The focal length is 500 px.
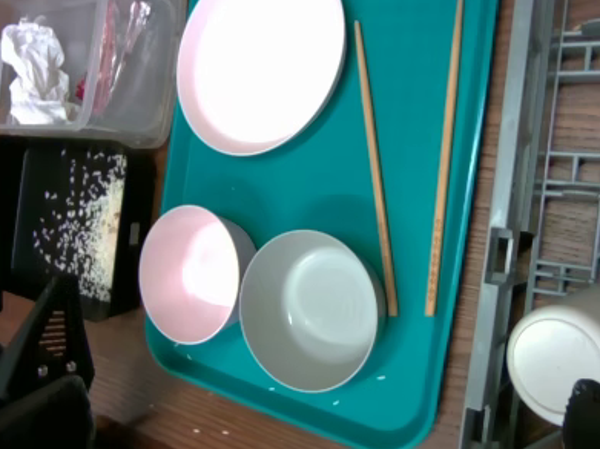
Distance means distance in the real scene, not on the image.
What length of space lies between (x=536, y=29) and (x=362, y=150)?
167mm

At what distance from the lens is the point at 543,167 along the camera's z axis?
0.31 m

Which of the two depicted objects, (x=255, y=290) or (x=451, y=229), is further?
(x=255, y=290)

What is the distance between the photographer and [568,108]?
12.59 inches

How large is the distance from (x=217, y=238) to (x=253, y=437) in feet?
0.60

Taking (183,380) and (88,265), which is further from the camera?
(88,265)

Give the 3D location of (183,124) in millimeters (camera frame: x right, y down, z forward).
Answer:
(-115, -100, 503)

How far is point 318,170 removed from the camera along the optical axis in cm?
42.2

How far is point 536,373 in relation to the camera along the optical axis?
23.0 centimetres

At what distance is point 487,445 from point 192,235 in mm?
317

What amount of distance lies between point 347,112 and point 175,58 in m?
0.21

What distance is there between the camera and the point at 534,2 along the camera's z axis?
0.25 meters

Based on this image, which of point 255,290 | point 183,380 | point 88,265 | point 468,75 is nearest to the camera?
point 468,75

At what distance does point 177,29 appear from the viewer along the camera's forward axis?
51.5 centimetres

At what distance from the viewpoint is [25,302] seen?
0.65 m

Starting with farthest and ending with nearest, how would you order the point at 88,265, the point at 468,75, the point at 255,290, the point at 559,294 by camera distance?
the point at 88,265
the point at 255,290
the point at 468,75
the point at 559,294

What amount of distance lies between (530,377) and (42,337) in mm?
288

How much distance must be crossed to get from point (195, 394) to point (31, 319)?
21.4 cm

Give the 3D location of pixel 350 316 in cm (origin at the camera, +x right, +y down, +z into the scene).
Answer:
(4.1, 7.3, 39.5)

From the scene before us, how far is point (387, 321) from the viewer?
38.2 centimetres

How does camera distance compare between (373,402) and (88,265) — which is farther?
(88,265)

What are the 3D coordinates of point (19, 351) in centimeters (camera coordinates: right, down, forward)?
(-16.9, 7.7, 30.8)

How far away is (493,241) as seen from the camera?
0.826 feet
